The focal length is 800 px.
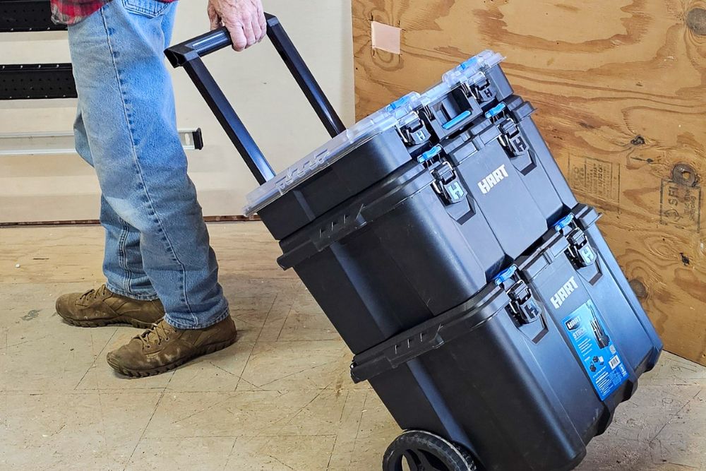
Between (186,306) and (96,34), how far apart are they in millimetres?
597

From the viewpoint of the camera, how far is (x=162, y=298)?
5.71ft

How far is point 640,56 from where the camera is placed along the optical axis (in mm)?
1550

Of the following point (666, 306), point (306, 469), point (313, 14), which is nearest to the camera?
point (306, 469)

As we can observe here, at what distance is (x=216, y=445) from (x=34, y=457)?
13.3 inches

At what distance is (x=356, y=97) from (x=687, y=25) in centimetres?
98

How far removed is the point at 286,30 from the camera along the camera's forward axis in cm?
226

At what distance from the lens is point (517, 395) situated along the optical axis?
115cm

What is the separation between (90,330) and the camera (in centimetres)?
193

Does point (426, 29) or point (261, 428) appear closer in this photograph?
point (261, 428)

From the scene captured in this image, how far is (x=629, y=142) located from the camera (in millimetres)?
1628

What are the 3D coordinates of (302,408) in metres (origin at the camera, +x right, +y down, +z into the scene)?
(-0.10, 0.34, 1.57)

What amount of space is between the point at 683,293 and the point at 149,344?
3.69 ft

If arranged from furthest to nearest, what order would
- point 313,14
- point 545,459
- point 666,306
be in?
point 313,14
point 666,306
point 545,459

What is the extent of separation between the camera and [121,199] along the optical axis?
1.62 m

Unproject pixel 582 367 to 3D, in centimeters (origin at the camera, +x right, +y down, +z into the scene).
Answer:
(35, 20, 123)

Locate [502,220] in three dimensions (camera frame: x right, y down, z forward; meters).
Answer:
(0.23, -0.02, 1.22)

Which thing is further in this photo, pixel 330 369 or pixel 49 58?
pixel 49 58

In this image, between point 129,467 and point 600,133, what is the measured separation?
114 centimetres

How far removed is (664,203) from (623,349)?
42cm

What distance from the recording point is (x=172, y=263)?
170 centimetres

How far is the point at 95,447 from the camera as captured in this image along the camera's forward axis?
1500 mm

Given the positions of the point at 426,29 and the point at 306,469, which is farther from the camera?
the point at 426,29
